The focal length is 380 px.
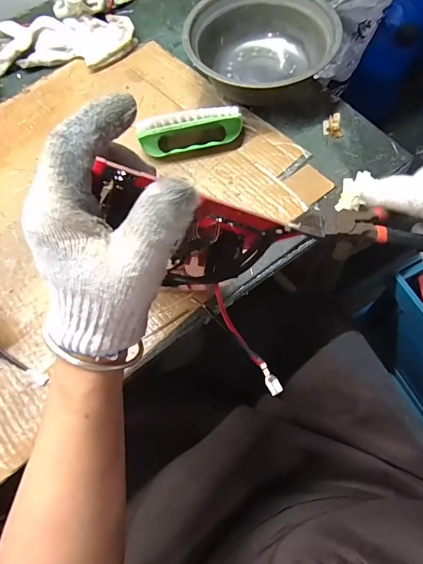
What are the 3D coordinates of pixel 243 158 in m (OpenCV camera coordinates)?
(0.039, -0.151, 0.460)

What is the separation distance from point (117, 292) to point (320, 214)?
0.948 feet

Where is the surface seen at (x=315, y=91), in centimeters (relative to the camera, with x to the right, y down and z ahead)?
(13.6, -25.0, 48.6)

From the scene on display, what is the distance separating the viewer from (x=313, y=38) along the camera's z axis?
0.487 m

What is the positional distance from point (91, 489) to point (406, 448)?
0.368 meters

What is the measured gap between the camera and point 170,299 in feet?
1.320

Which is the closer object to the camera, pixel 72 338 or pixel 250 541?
pixel 72 338

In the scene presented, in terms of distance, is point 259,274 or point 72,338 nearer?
point 72,338

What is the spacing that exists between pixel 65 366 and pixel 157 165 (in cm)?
29.7

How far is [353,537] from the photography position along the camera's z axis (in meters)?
0.231

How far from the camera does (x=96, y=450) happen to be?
241 mm

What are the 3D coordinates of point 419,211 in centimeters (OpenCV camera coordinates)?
(11.8, -4.0, 21.1)

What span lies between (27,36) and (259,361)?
1.867ft

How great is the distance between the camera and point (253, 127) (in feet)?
1.553

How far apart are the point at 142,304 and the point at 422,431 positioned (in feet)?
1.424

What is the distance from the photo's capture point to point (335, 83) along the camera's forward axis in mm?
984

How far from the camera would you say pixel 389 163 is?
44.3cm

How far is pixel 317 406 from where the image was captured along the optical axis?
49.1 centimetres

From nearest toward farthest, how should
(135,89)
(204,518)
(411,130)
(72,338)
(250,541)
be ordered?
(72,338), (250,541), (204,518), (135,89), (411,130)

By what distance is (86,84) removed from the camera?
1.752ft

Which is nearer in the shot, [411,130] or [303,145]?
[303,145]

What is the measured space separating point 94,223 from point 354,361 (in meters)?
0.441

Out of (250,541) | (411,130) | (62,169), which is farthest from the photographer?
(411,130)
